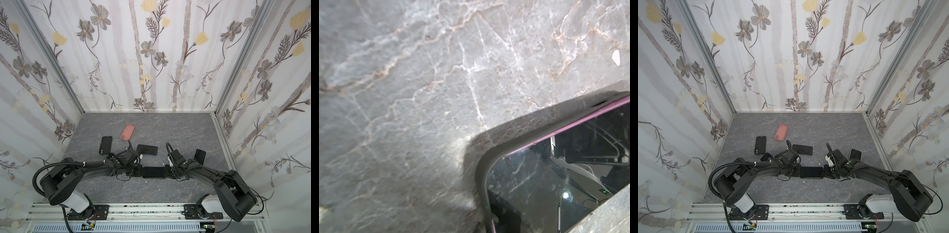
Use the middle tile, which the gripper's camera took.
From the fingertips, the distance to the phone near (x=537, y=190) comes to 28 millimetres.
